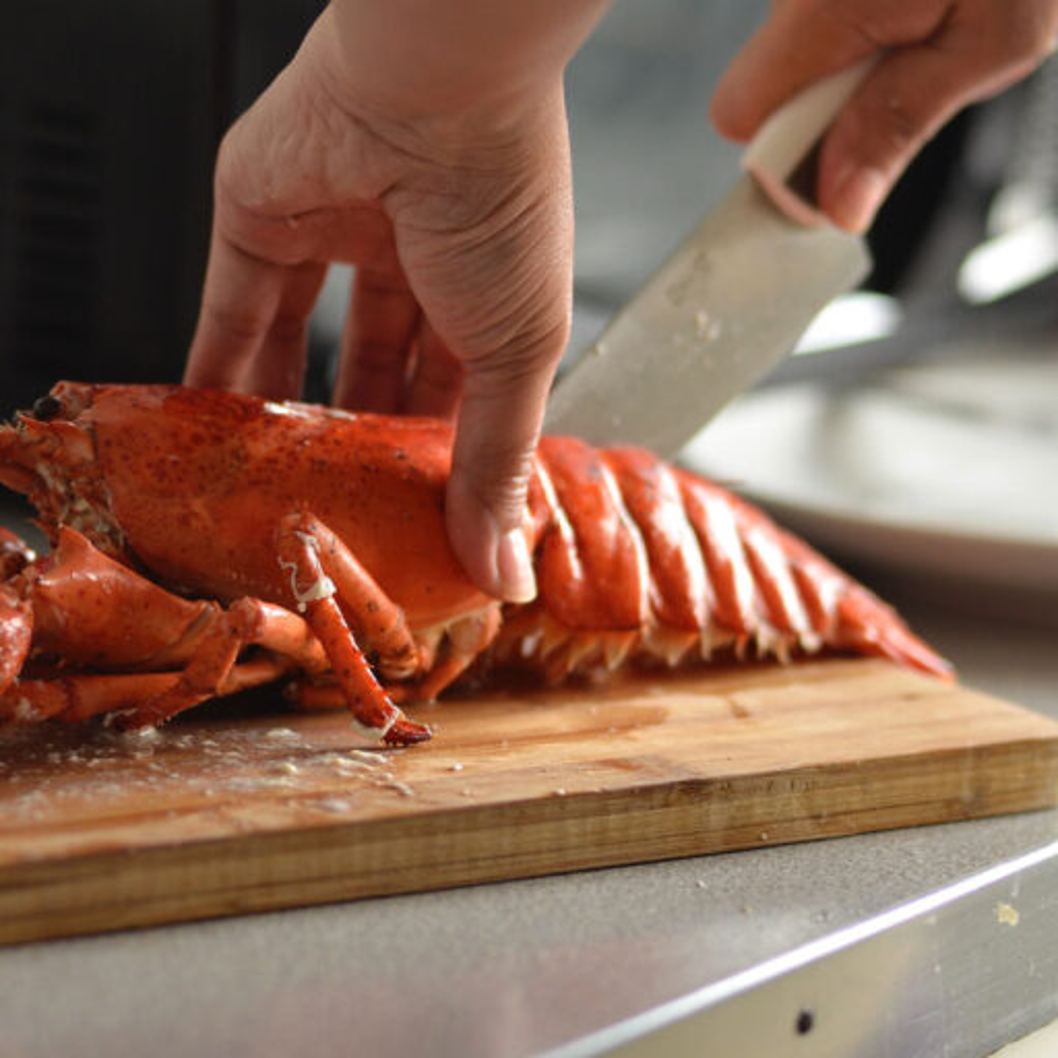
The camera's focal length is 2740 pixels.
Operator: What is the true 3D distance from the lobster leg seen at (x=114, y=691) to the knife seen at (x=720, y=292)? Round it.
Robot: 0.22 m
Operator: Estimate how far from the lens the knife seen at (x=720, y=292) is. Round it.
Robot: 0.72 m
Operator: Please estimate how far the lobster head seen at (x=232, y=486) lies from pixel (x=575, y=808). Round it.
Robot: 0.11 m
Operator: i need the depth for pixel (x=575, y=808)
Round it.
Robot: 0.57 m
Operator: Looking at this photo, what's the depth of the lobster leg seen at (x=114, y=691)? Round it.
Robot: 0.59 m
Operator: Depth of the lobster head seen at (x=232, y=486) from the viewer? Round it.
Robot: 0.63 m
